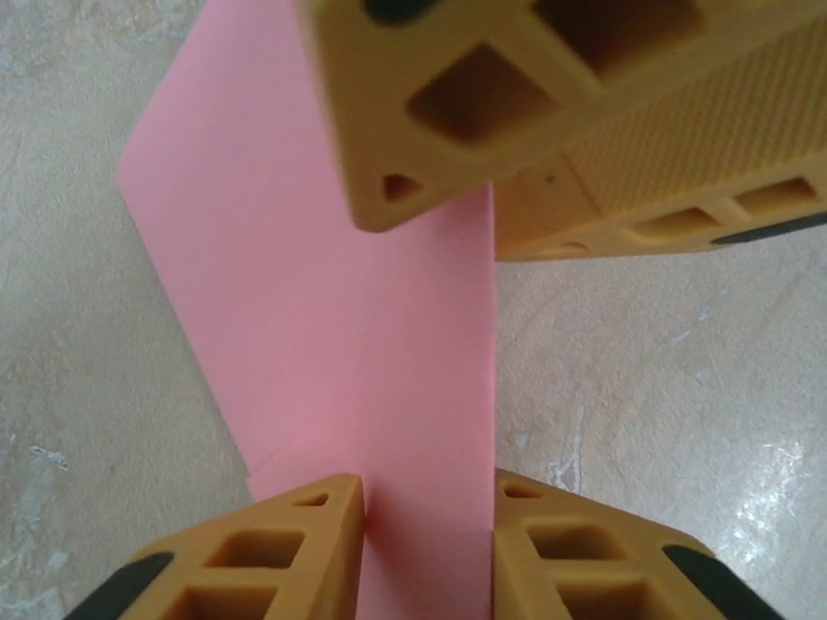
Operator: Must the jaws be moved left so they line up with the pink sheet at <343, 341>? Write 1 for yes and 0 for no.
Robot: 1
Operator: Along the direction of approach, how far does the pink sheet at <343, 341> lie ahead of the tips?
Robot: Estimated 1.9 centimetres.
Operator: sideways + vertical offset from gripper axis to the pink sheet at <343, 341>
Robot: It's 1.4 centimetres to the left and 2.1 centimetres up.
